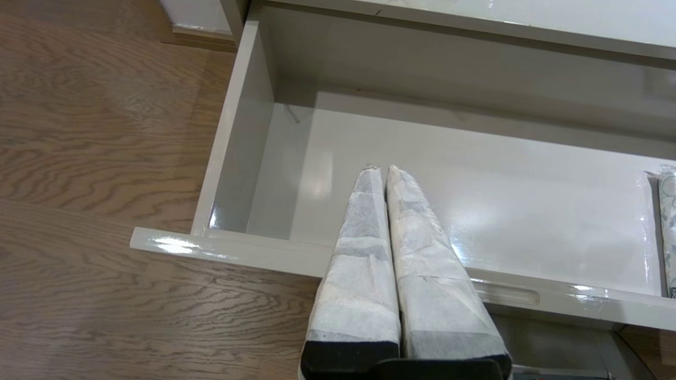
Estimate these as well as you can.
Does the camera see the spot at pixel (x=296, y=169) from a shorter distance than the oblong notch @ (x=505, y=294)?
A) No B) Yes
=> A
Give an estimate of the distance between the spot at pixel (x=225, y=139) and the oblong notch @ (x=505, y=294).
A) 312 mm B) 580 mm
=> A
Using depth, how far is the spot at pixel (x=296, y=169) from the spot at pixel (x=8, y=238)?
A) 819 mm B) 191 mm C) 395 mm D) 1696 mm
=> A
From where the camera stands, is the spot at pixel (x=225, y=139) or the spot at pixel (x=211, y=291) closer?
A) the spot at pixel (x=225, y=139) B) the spot at pixel (x=211, y=291)
=> A
